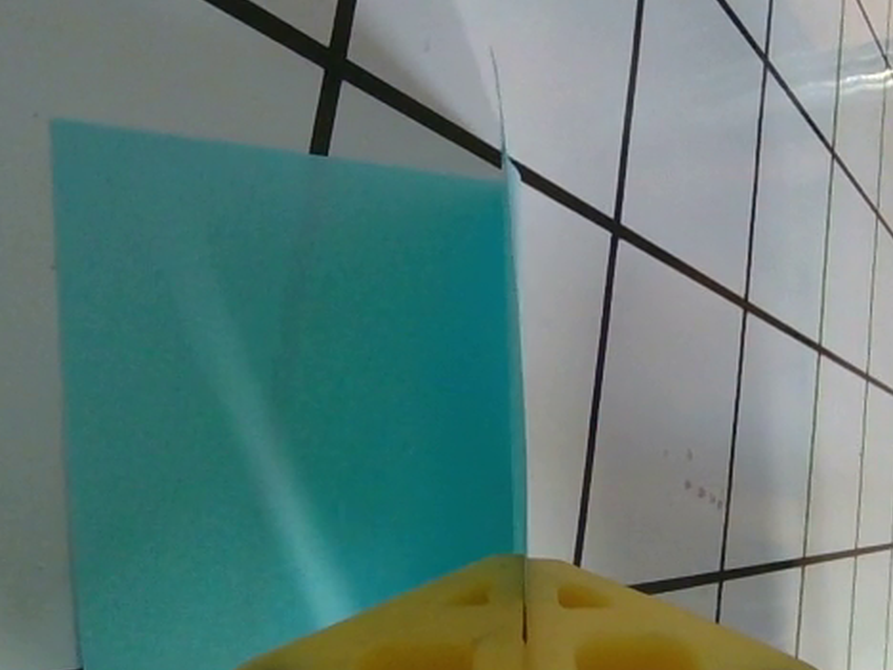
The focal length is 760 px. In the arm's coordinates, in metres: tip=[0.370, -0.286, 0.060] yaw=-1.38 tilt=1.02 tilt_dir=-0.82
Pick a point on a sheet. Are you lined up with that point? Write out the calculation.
Sheet: at (285, 434)
Where the gripper would land if it went straight down: (272, 532)
Error right in the picture ~ 0.003 m
Error up in the picture ~ 0.015 m
Picture right, in the arm's axes = (cos(yaw), sin(yaw)) = (cos(-1.38), sin(-1.38)) = (0.190, -0.982)
Picture up, in the arm's axes = (-sin(yaw), cos(yaw)) = (0.982, 0.190)
Move = error right * picture right + error up * picture up = 0.003 * (0.190, -0.982) + 0.015 * (0.982, 0.190) = (0.015, 0.000) m
Goal = tip + move = (0.370, -0.286) + (0.015, 0.000) = (0.385, -0.286) m
Length of the move = sqrt(0.015**2 + 0.000**2) = 0.015 m
Lined up (within 0.02 m)? 0.015 < 0.02, so yes
